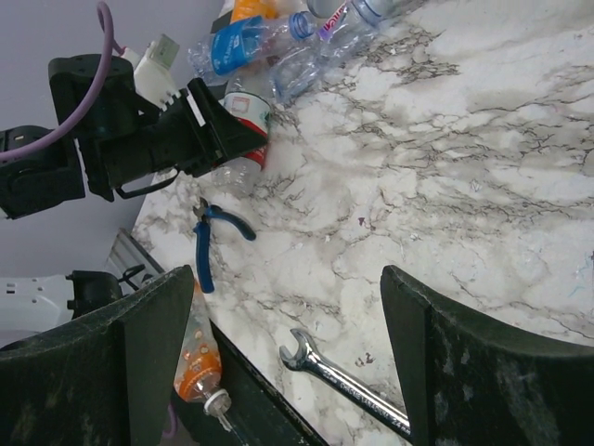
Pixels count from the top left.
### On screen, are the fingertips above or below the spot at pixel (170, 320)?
above

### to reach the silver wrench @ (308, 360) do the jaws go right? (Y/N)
Y

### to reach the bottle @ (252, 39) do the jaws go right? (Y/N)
N

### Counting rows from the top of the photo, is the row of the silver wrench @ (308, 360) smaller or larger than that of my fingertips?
larger

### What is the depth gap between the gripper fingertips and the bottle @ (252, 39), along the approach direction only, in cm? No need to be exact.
42

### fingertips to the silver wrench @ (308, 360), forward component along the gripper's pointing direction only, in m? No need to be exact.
0.06

